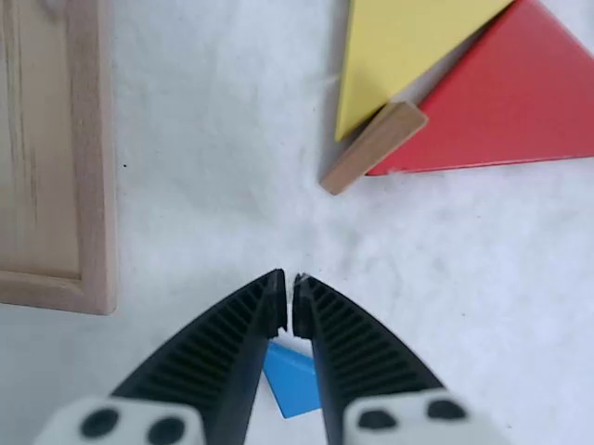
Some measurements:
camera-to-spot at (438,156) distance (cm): 14
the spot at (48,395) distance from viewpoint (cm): 18
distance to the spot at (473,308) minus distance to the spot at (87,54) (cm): 2
